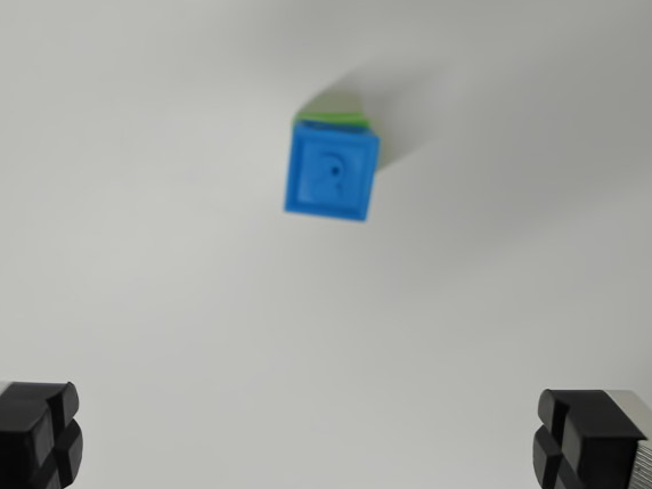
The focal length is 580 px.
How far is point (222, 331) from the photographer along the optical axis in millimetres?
503

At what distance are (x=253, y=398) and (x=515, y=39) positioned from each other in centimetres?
36.8

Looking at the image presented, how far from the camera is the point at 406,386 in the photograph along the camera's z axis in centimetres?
52.0

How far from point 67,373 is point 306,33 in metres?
0.36

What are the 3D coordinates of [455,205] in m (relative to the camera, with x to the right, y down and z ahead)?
(0.105, -0.031, 0.469)

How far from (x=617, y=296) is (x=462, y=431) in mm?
181

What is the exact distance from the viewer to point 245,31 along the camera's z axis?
1.409 feet

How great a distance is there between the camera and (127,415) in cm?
52.9

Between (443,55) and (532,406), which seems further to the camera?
(532,406)

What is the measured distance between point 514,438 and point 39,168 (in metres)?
0.47

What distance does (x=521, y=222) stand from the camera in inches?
18.63

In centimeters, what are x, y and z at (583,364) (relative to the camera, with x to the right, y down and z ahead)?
(22.6, 10.5, 51.3)

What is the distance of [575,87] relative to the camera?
44.2 cm

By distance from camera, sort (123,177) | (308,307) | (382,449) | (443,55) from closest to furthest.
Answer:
1. (443,55)
2. (123,177)
3. (308,307)
4. (382,449)

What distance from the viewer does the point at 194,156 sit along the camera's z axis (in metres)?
0.46

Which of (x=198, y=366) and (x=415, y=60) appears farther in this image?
(x=198, y=366)

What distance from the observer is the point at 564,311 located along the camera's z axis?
0.50 m

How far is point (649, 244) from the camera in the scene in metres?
0.48

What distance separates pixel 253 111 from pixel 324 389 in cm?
25.1

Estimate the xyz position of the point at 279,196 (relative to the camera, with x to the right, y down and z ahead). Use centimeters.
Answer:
(-3.7, -3.9, 46.7)

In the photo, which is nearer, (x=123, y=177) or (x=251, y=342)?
(x=123, y=177)

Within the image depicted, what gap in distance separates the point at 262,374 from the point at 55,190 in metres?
0.23

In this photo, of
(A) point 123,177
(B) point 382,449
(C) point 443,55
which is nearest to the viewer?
(C) point 443,55
